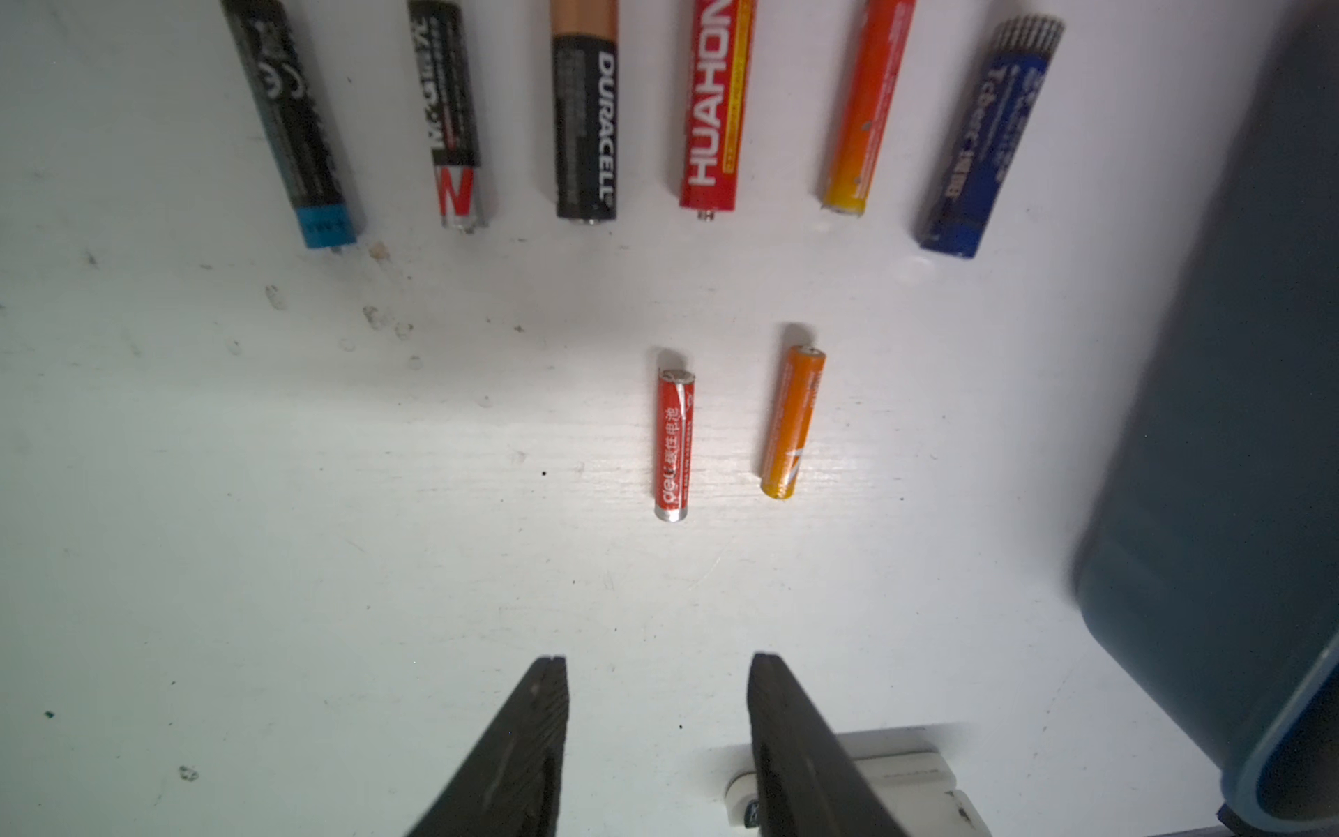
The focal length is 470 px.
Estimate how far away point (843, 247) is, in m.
0.125
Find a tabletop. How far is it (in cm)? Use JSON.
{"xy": [291, 543], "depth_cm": 13.7}
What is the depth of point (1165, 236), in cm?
13.5
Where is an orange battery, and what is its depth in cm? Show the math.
Location: (791, 423)
Endpoints: (772, 497), (808, 345)
Span in the image = sqrt((808 - 772)^2 + (497 - 345)^2) = 156 px
True span ≈ 4.4 cm
Depth = focal length * true span / span in the image = 470 * 4.4 / 156 = 13.3 cm
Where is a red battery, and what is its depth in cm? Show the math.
Location: (674, 443)
Endpoints: (670, 522), (676, 368)
Span in the image = sqrt((676 - 670)^2 + (522 - 368)^2) = 154 px
True span ≈ 4.4 cm
Depth = focal length * true span / span in the image = 470 * 4.4 / 154 = 13.4 cm
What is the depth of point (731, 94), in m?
0.097
